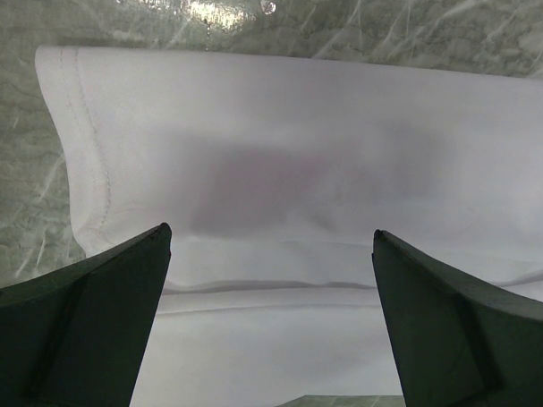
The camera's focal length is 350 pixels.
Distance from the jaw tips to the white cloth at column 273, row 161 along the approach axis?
5.3 centimetres
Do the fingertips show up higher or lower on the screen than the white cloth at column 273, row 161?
lower
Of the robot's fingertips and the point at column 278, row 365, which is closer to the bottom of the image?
the point at column 278, row 365
